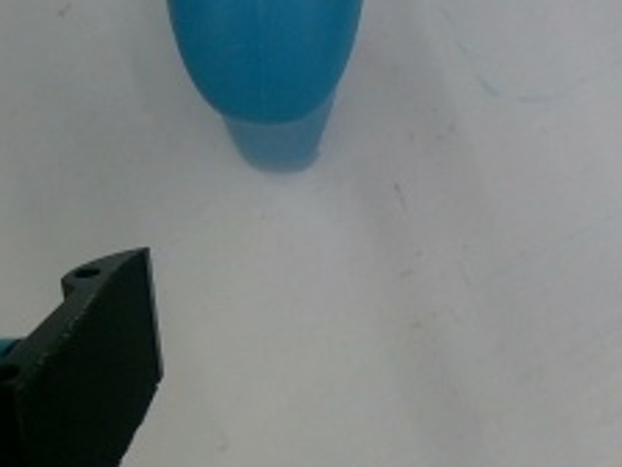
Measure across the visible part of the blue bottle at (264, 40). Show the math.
Physical size ≈ 4.6 cm
Endpoints: (176, 40), (354, 40)
Apparent size = 354 - 176 = 178 px
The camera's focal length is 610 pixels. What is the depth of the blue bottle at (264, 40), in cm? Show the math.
Distance = focal length · physical size / apparent size = 610 · 4.6 / 178 = 15.8 cm
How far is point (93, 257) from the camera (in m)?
0.306
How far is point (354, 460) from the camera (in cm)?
31.4
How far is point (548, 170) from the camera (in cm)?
31.9
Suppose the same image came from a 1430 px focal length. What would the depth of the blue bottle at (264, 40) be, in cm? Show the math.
Distance = focal length · physical size / apparent size = 1430 · 4.6 / 178 = 37.0 cm
